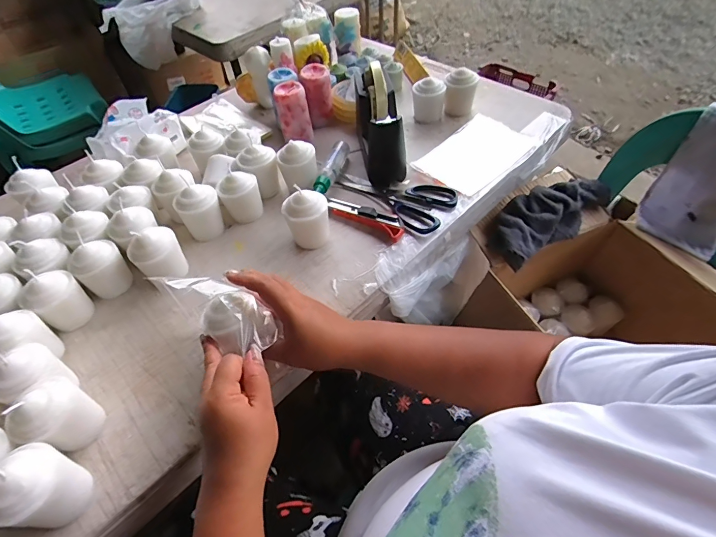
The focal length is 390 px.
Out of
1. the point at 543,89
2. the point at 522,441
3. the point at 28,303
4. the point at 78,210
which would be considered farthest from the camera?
the point at 543,89

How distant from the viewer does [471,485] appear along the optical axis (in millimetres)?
246

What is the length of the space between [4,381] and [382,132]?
499 mm

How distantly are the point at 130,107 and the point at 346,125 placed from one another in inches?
14.49

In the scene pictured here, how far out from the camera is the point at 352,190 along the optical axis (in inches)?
23.66

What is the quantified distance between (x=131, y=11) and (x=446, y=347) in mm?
1262

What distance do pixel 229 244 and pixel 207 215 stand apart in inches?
1.89

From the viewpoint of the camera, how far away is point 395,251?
51.8cm

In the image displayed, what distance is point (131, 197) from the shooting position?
0.538 metres

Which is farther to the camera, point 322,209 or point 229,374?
point 322,209

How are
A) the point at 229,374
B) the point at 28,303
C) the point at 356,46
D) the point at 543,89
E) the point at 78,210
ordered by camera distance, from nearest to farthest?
the point at 229,374 < the point at 28,303 < the point at 78,210 < the point at 356,46 < the point at 543,89

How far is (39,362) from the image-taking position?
1.258ft

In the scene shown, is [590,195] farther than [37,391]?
Yes

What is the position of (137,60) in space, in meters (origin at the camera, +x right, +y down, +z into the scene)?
(-0.673, -0.634, 1.201)

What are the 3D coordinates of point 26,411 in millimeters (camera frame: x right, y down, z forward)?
(-285, 123, 338)

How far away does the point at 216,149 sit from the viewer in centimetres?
61.9

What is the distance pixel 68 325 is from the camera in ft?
1.526

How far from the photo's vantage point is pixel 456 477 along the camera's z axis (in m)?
0.259

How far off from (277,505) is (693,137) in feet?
2.705

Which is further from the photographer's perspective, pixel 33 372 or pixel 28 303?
pixel 28 303

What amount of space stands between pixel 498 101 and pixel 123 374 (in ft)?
2.422

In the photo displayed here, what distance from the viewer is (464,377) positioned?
1.220 ft

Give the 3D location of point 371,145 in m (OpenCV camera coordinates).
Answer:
(0.020, -0.176, 0.563)
